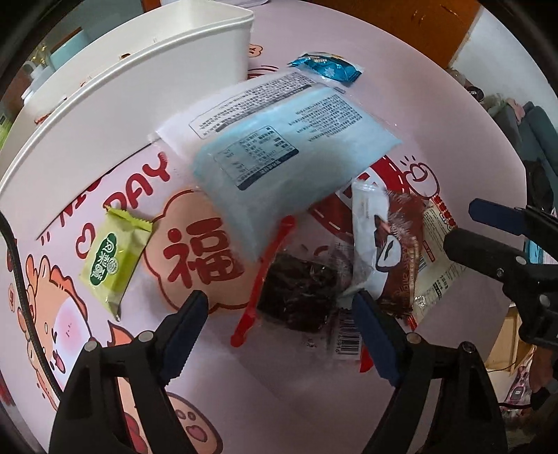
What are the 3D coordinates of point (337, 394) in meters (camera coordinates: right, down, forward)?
(0.038, 0.101, 0.106)

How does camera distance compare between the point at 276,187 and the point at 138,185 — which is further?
the point at 138,185

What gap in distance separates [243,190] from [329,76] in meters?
0.18

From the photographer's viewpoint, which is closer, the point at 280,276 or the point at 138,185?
the point at 280,276

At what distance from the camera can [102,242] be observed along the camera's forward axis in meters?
0.11

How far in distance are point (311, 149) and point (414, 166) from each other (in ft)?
0.35

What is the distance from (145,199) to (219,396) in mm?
144

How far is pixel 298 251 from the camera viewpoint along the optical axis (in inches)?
5.15

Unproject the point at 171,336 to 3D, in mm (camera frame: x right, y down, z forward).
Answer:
(-40, 37, 67)

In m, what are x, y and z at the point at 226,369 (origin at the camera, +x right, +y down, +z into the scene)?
(-0.031, 0.079, 0.109)

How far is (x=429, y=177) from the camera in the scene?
154 millimetres

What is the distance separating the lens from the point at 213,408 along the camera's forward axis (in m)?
0.10

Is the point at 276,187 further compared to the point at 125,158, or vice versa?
the point at 125,158

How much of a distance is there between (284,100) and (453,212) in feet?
0.57

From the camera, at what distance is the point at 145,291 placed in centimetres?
11.9

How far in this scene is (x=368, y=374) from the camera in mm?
110

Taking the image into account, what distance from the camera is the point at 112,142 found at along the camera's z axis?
0.383ft

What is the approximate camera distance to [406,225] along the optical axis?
0.11 metres

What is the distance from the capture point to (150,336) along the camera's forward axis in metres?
0.07

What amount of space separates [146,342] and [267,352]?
2.86 inches

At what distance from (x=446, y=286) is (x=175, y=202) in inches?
7.87
